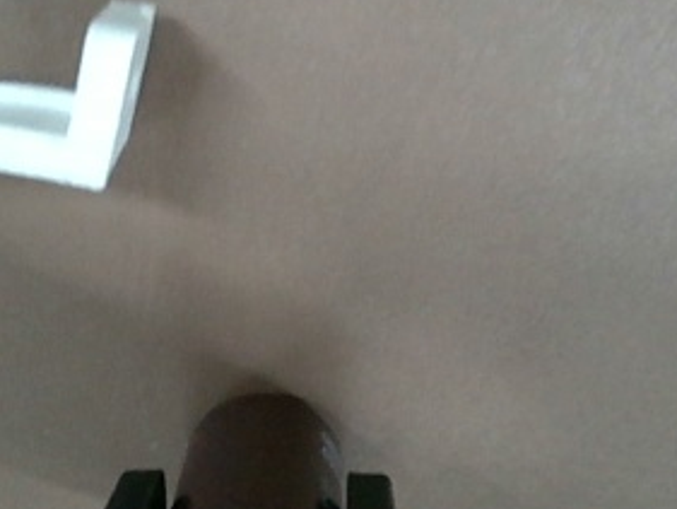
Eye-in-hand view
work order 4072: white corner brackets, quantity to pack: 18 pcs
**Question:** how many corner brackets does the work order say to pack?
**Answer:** 18 pcs

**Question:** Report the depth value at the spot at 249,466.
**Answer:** 15.1 centimeters

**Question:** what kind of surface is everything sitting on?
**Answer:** a plain, light brownish surface

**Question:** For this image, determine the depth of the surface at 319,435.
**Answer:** 16.9 centimeters

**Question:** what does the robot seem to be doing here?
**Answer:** it seems to be gripping or lining up with a dark, rounded object between its fingers.

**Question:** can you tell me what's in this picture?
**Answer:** a dark brown rounded object sits between two black gripper fingertips at the bottom, with part of a white angular piece at the upper left, on a plain brownish surface.

